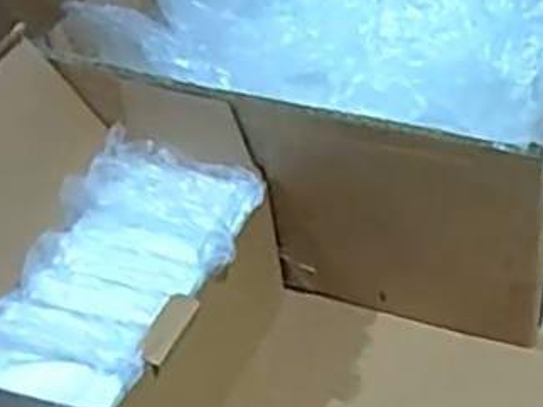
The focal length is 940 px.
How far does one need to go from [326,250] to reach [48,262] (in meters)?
0.159

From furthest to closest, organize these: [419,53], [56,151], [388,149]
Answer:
[56,151] > [419,53] > [388,149]

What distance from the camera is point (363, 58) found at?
0.527 m

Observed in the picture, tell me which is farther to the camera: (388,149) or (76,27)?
(76,27)

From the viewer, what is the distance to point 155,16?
0.627m

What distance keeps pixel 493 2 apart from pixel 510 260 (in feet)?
0.497

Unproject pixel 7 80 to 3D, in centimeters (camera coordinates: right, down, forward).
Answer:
(-14.4, -6.8, 52.9)

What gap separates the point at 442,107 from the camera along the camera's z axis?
49.5 cm

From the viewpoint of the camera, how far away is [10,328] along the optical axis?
0.472 meters

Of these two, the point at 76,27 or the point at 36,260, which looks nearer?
the point at 36,260

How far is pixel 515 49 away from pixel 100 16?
0.244 meters

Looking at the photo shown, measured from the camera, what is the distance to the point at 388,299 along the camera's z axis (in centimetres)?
56.5

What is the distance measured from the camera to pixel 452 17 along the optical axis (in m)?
0.528

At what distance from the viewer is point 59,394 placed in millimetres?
444

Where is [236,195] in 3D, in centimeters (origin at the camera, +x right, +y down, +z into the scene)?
(-1.9, -0.5, 51.7)

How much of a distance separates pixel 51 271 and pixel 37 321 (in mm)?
37

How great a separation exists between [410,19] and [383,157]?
0.101 metres

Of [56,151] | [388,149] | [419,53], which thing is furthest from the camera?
[56,151]

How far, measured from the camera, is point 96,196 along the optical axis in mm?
534

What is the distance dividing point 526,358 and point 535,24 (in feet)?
0.613

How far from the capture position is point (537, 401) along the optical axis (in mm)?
505

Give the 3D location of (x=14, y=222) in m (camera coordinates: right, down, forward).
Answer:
(-0.152, 0.010, 0.577)

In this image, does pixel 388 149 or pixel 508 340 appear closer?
pixel 388 149
